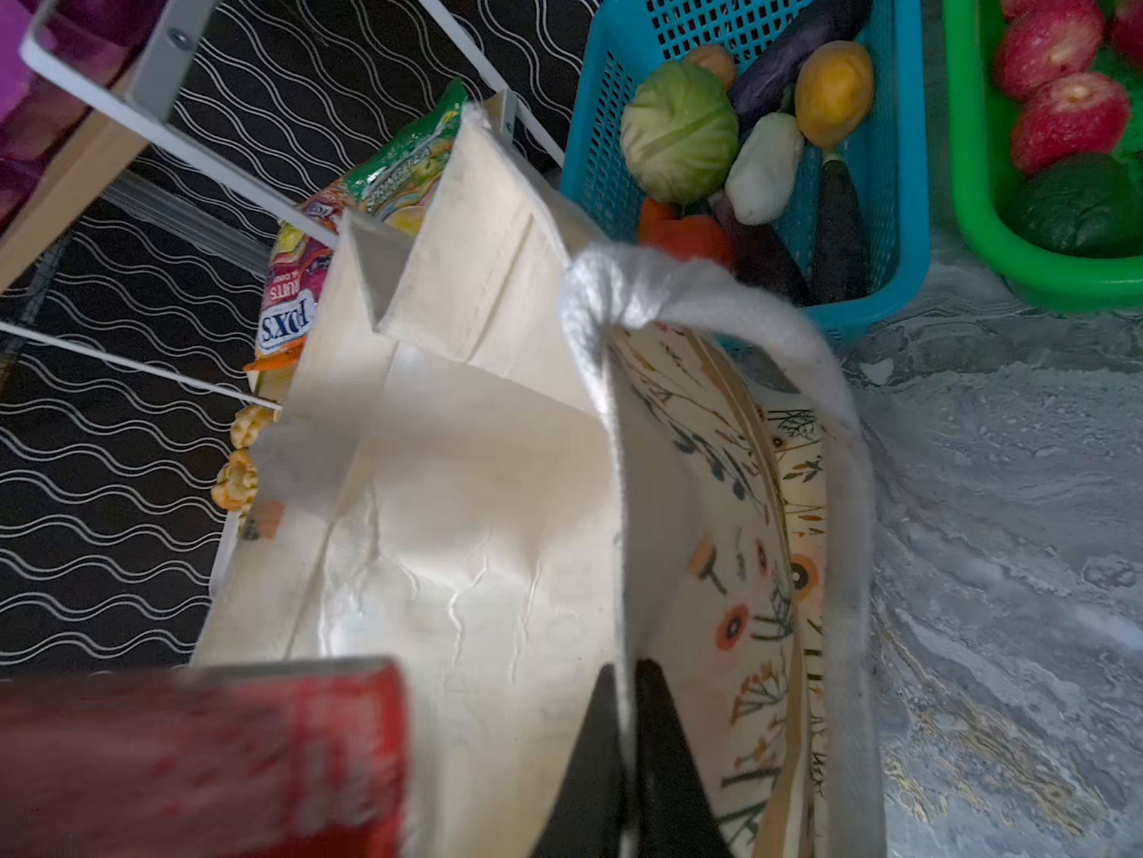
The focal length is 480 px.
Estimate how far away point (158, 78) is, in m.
0.187
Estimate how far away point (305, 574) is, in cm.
19.5
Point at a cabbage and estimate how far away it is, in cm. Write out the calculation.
Location: (681, 126)
Edges: (622, 129), (737, 134)
Size in pixels = sqrt((737 - 622)^2 + (134 - 129)^2) = 115 px
True size ≈ 9.2 cm
Distance from the camera = focal length * true size / size in pixels = 480 * 9.2 / 115 = 38.4 cm
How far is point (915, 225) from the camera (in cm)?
24.8
